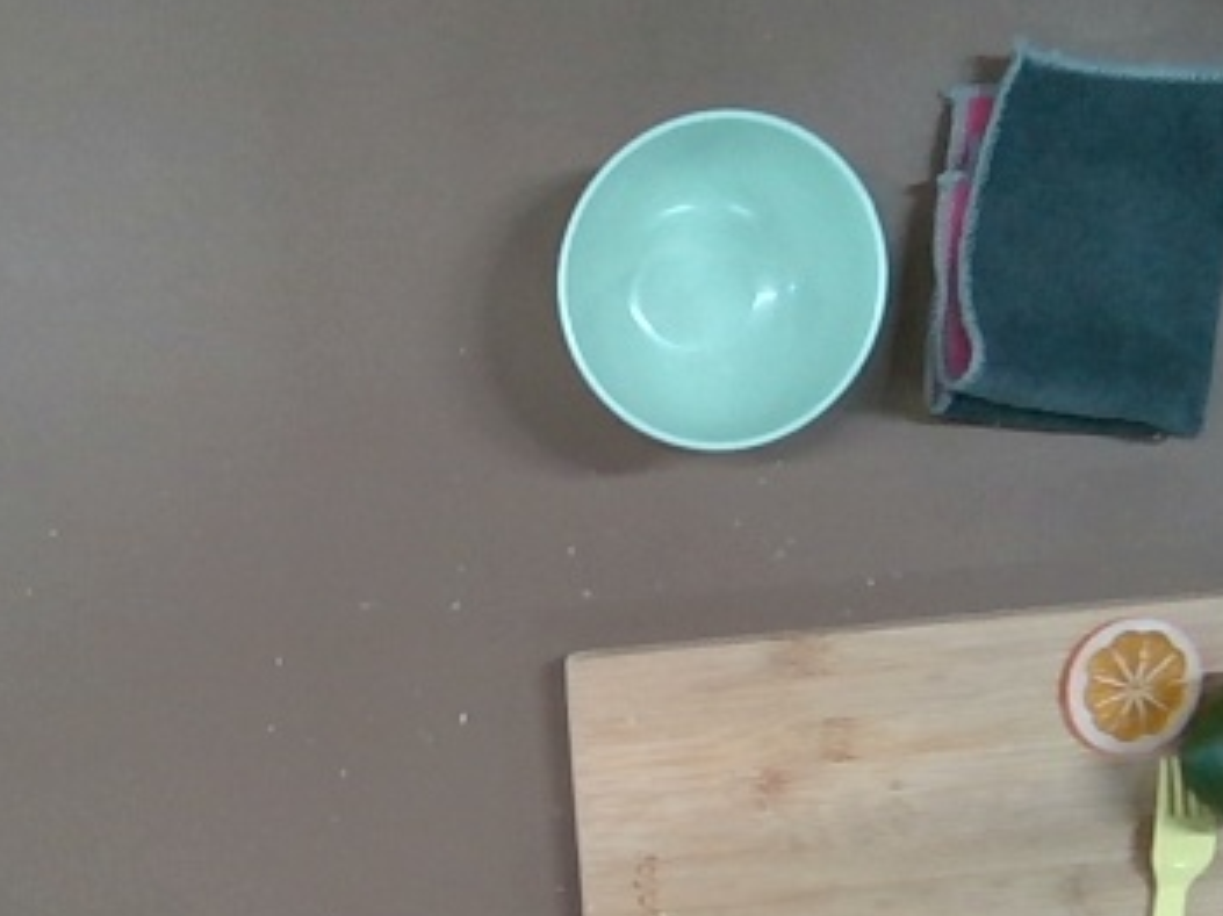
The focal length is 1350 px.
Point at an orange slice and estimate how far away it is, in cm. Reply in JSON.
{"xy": [1137, 670], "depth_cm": 55.2}
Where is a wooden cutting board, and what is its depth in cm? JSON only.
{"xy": [865, 879], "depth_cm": 57.2}
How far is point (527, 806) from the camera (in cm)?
57.8
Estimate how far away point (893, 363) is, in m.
0.544
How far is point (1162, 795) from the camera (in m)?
0.560
